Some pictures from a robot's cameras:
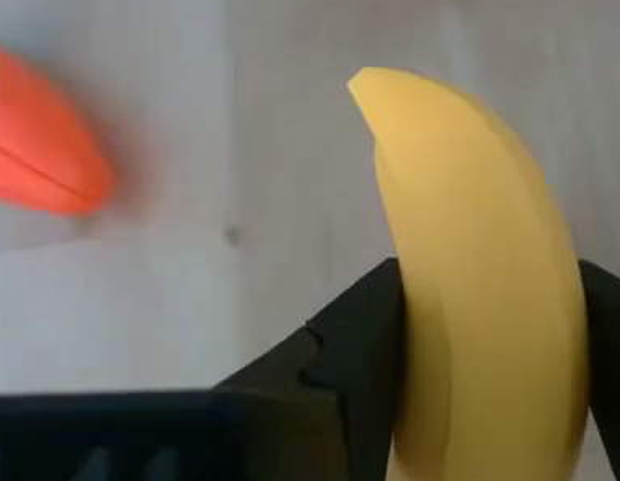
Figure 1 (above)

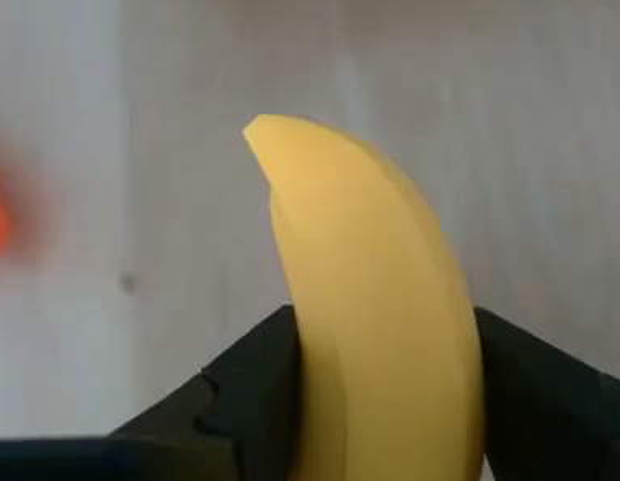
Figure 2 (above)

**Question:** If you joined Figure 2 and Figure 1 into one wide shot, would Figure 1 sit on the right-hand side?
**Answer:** no

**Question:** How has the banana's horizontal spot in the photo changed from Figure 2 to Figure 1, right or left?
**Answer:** right

